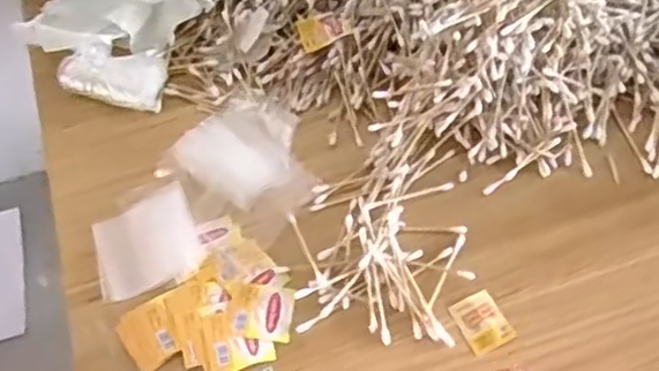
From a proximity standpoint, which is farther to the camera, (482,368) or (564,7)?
(564,7)

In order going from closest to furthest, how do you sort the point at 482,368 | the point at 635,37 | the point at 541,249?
1. the point at 482,368
2. the point at 541,249
3. the point at 635,37

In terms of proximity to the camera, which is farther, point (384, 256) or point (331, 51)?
point (331, 51)

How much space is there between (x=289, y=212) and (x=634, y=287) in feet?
0.862

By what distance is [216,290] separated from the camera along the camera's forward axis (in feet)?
1.659

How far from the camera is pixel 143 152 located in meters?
0.579

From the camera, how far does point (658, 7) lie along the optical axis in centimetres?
60.4

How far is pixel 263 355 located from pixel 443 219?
0.559ft

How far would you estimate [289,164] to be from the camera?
56.6 cm

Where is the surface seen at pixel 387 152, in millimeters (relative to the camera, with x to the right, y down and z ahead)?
(46, -26, 563)

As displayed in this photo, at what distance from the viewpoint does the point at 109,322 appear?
19.54 inches

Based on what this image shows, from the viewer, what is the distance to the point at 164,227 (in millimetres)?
531

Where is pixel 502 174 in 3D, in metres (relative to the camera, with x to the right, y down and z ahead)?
(0.138, -0.009, 0.558)

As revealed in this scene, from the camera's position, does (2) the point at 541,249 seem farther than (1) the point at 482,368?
Yes

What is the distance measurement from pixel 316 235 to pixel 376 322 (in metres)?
0.081

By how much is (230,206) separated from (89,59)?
0.611 feet

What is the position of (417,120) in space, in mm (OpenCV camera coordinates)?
(70, -52, 559)

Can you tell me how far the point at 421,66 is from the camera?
21.77 inches

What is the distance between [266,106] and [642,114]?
12.39 inches

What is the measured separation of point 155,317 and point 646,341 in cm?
34.9

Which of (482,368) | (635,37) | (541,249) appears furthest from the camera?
(635,37)

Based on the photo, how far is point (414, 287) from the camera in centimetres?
50.1

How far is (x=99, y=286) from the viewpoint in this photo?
510mm
